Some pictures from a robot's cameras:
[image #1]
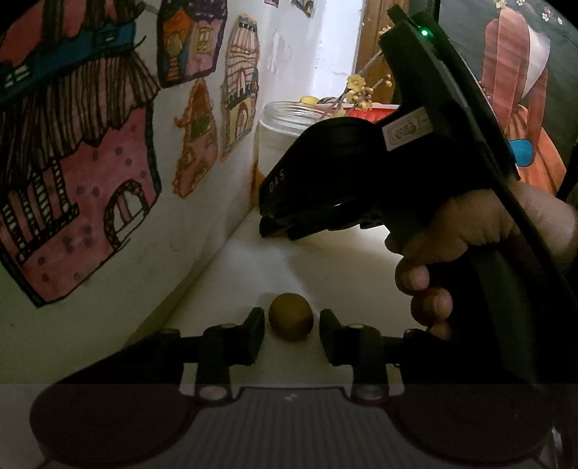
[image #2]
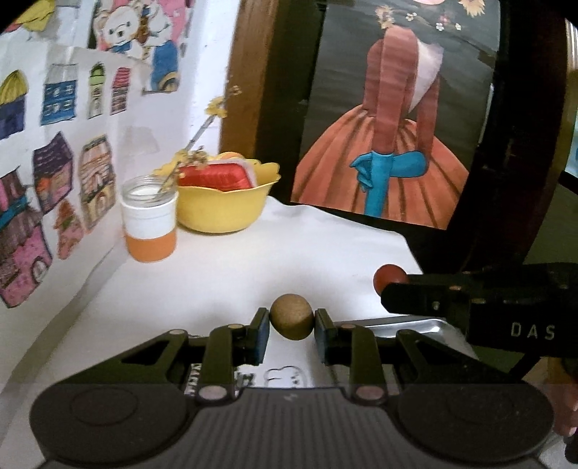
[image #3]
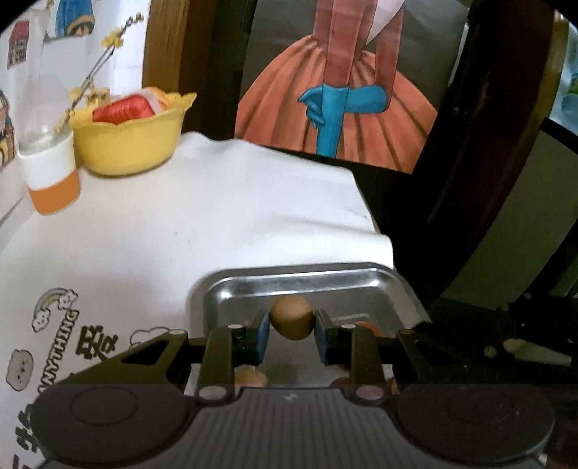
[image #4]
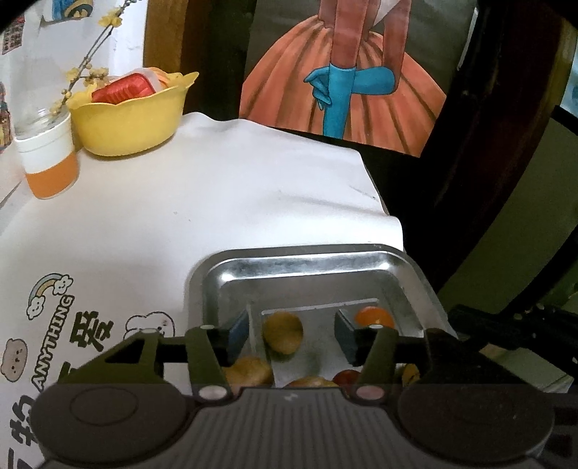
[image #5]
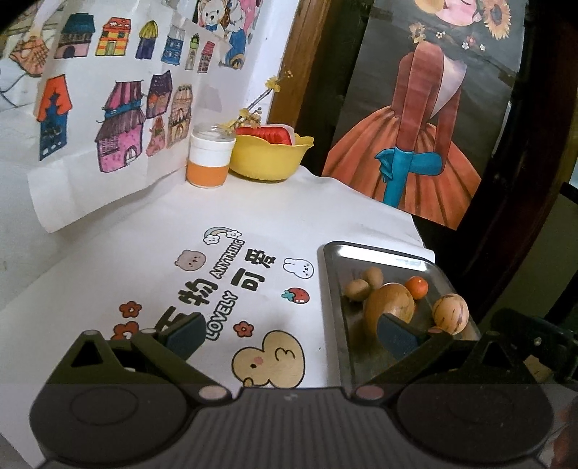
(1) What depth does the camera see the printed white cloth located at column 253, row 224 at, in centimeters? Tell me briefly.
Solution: Somewhere near 40.8 cm.
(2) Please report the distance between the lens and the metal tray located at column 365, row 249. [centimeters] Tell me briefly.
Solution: 39.5 cm or so.
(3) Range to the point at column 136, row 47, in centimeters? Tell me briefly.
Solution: Maybe 20.1 cm.
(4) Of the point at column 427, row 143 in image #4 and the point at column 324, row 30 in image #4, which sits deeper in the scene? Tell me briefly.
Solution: Probably the point at column 427, row 143 in image #4.
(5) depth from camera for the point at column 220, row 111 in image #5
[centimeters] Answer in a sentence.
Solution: I'd say 52.1 cm.
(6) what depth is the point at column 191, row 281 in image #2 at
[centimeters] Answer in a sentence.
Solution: It's about 34.1 cm away.
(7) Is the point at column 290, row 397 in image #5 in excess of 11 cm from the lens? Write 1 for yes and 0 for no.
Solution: 0
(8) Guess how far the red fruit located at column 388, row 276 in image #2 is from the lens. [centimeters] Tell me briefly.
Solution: Depth: 16.2 cm.
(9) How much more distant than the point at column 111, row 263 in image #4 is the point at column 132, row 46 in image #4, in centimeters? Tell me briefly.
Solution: Roughly 12.8 cm farther from the camera.
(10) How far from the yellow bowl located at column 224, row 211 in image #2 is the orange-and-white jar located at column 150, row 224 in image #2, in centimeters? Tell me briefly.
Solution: About 11.8 cm, straight-line.
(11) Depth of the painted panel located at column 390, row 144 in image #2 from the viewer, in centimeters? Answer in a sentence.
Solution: It's 73.8 cm away.
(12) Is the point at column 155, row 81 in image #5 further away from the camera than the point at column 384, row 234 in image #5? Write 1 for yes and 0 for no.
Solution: 0
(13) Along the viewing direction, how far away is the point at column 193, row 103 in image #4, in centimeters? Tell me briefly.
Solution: About 52.9 cm from the camera.
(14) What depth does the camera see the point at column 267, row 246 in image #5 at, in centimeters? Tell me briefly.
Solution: Somewhere near 36.2 cm.
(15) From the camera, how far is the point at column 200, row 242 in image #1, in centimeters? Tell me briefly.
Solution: Close to 16.3 cm.
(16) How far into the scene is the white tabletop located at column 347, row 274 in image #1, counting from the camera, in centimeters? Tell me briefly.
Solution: 22.2 cm or so.
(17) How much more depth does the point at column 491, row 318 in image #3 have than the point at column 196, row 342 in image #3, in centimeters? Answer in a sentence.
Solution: I'd say 2.1 cm.
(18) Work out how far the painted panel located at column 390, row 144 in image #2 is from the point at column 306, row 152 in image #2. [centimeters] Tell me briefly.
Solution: Approximately 26.4 cm.
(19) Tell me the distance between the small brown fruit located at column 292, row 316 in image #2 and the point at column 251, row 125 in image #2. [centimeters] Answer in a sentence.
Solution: The distance is about 48.5 cm.
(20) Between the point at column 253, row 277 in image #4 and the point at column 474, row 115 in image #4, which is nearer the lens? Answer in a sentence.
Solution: The closer one is the point at column 253, row 277 in image #4.
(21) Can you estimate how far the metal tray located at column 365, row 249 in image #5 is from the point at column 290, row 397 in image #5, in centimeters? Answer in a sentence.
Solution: I'd say 35.9 cm.
